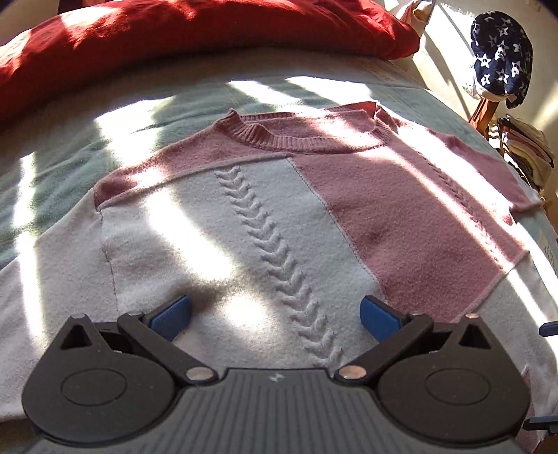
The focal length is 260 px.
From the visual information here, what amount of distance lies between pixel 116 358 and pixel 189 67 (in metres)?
0.447

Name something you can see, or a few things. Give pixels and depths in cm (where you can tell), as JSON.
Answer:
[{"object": "red pillow", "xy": [174, 42], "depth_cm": 33.2}, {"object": "knit sweater", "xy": [265, 224], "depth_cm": 18.6}, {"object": "navy star-print cloth", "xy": [502, 52]}, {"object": "pale green sheet", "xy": [52, 168]}]

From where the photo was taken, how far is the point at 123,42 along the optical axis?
0.282 metres

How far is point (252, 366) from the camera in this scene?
129 millimetres

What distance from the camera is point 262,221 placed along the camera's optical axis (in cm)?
18.7

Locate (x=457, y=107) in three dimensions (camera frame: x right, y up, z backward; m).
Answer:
(1.133, 0.799, -1.177)

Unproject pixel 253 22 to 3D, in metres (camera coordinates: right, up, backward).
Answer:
(-0.044, 0.405, -0.370)

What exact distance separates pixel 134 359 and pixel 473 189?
378mm

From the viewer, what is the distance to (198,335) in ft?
0.432

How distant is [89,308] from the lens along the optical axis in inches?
5.07

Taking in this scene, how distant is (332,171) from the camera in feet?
0.754

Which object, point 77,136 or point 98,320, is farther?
point 77,136

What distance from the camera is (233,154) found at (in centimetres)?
22.8

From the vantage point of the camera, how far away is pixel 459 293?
174 millimetres

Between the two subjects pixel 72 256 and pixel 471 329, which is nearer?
pixel 471 329

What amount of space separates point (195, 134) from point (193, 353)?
200mm

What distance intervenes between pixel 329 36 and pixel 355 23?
0.398 ft

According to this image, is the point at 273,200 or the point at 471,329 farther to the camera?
the point at 273,200
